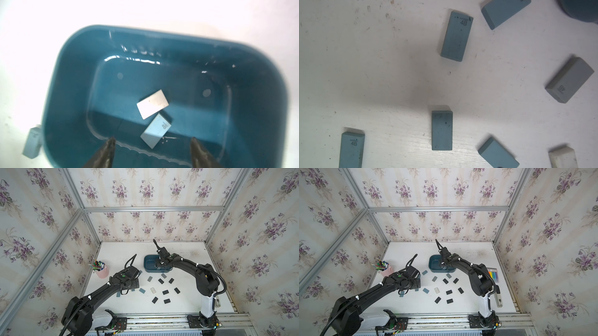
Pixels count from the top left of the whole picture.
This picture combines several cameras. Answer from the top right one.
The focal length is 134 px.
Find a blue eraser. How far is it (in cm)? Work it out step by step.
Location: (457, 35)
Opposite edges: (445, 33), (467, 38)
Apparent size = √((467 - 445)² + (38 - 33)²) = 23 px
Physical size ≈ 2.4 cm
Depth = focal length · physical size / apparent size = 134 · 2.4 / 23 = 14.0 cm
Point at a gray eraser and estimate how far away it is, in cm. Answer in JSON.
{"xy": [569, 79], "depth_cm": 14.9}
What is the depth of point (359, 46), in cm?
15.4
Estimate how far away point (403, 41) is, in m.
0.154
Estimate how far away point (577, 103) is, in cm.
16.2
